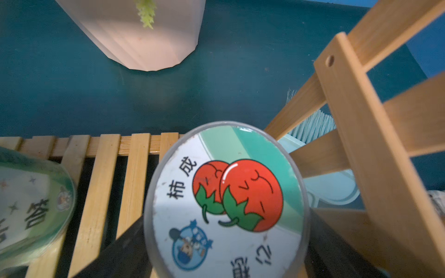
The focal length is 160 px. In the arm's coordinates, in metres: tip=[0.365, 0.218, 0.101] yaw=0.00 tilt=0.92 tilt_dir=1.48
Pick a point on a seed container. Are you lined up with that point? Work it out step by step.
Seed container: at (226, 199)
Going straight down, the gripper lands at: (223, 219)
Offset right in the image ≈ -0.002 m
Offset up in the image ≈ 0.009 m
Image right, in the arm's axes = (cos(yaw), sin(yaw)) = (cos(0.00), sin(0.00)) = (1.000, 0.000)
Image up, in the arm's axes = (-sin(yaw), cos(yaw)) = (0.000, 1.000)
Move = offset right × image right + offset up × image up = -0.002 × (1.000, 0.000) + 0.009 × (0.000, 1.000) = (-0.002, 0.009) m
Goal = tip + move = (0.365, 0.218) + (-0.002, 0.009) = (0.363, 0.227) m
Distance to move = √((-0.002)² + 0.009²) = 0.009 m
Lined up (within 0.02 m)? 0.009 < 0.02, so yes
